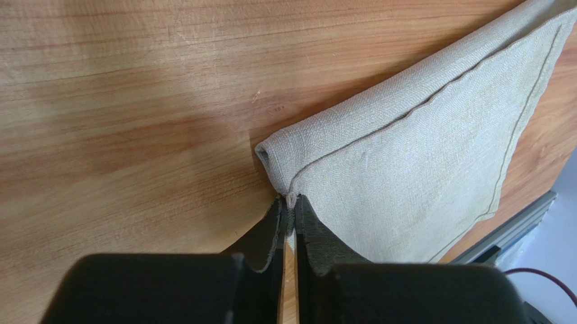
Is the spot at (461, 229) located more distant from the camera compared to the spot at (47, 78)?
yes
What's the depth of the spot at (329, 133) in this frame? (Unit: centimeters)
Estimated at 14.0 cm.
how much further back is the spot at (479, 127) compared to the spot at (121, 120)
(Unit: centimeters)
Around 13.4 cm, I think.
